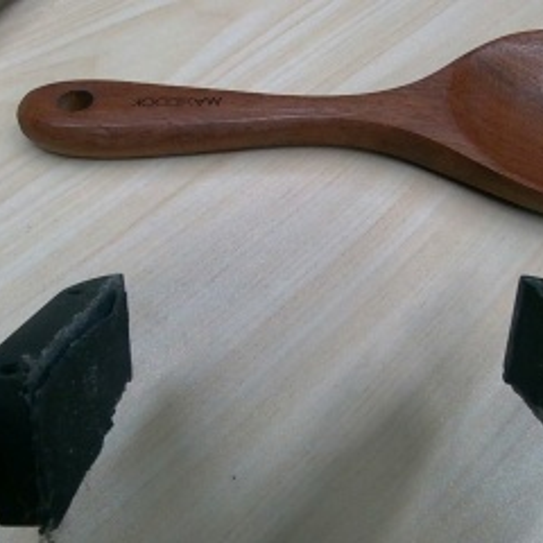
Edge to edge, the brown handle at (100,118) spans 1.9 cm.
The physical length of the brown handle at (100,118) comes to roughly 10.1 cm.
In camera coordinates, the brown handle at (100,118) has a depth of 14.1 cm.
